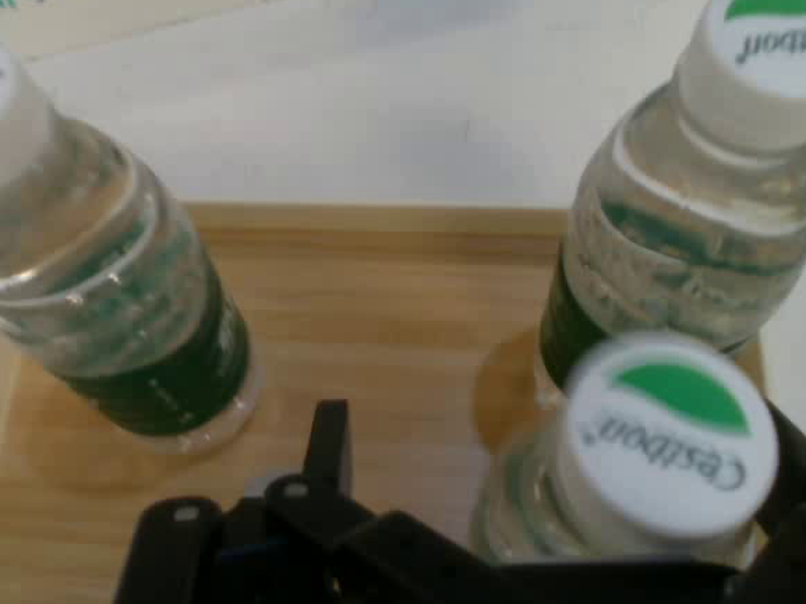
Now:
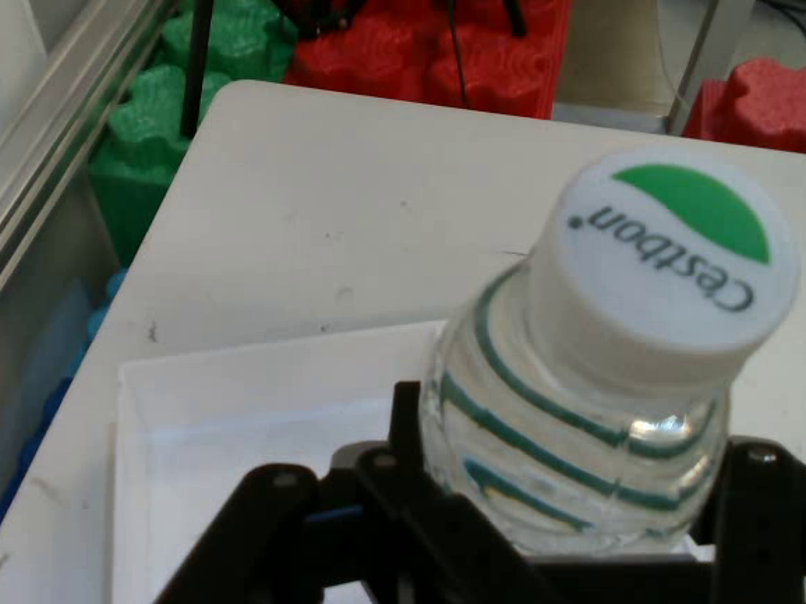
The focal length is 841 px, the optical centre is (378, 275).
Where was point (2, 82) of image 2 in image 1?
out of view
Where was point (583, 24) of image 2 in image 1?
out of view
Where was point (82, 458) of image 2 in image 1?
out of view
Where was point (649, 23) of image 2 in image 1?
out of view
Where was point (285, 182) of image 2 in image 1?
out of view
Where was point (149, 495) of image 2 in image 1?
out of view
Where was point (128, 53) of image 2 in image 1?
out of view
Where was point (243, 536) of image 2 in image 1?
on the gripper
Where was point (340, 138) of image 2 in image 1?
out of view
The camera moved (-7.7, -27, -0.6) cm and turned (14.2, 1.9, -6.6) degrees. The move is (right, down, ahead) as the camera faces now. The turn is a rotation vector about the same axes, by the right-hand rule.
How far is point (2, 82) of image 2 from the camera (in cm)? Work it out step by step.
Match in image 1: out of view, so can't triangulate
Depth ~ 81.1 cm
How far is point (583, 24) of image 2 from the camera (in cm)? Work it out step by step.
Match in image 1: out of view, so can't triangulate
Depth ~ 184.6 cm
